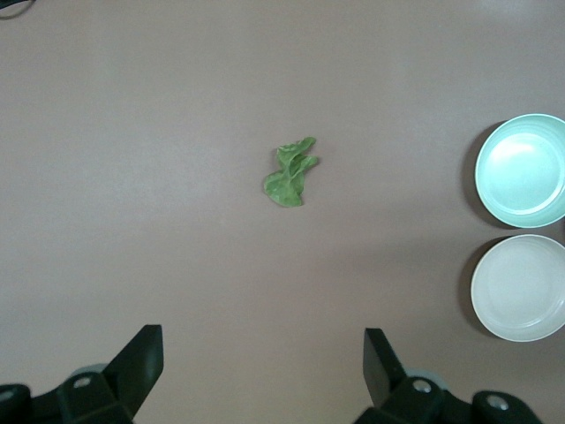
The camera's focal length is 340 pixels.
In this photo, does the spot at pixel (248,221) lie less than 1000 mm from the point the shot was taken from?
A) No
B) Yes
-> B)
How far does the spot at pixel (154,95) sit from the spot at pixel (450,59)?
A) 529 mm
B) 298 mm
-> A)
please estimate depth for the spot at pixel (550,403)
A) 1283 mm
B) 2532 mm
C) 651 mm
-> C)
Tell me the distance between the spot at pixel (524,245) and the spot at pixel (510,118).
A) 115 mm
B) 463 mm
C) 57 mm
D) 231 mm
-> D)
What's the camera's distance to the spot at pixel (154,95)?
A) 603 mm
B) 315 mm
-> A)
